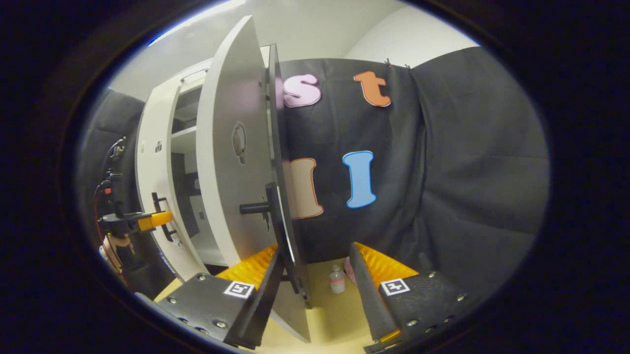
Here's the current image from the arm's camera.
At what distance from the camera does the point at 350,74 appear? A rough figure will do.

0.64 m

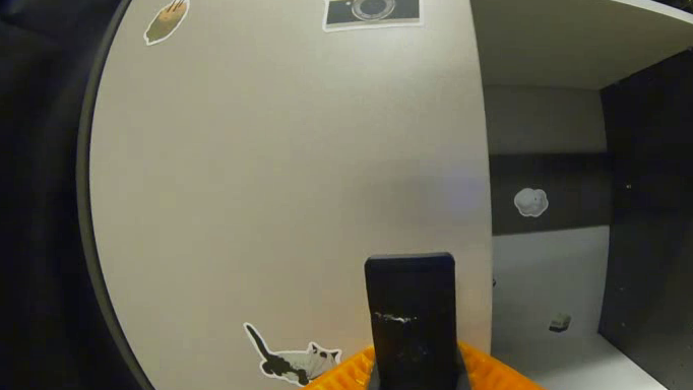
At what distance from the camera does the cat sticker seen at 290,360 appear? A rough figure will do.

0.15 m

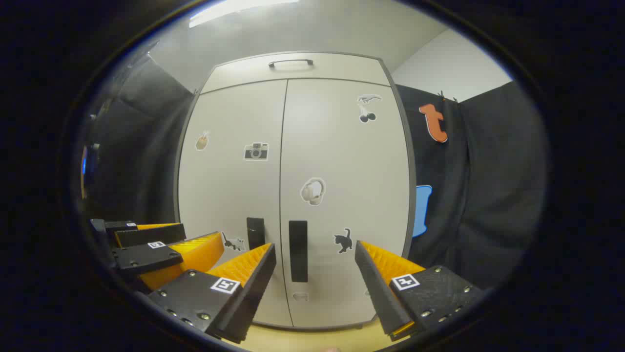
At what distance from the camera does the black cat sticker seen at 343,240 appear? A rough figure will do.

0.25 m

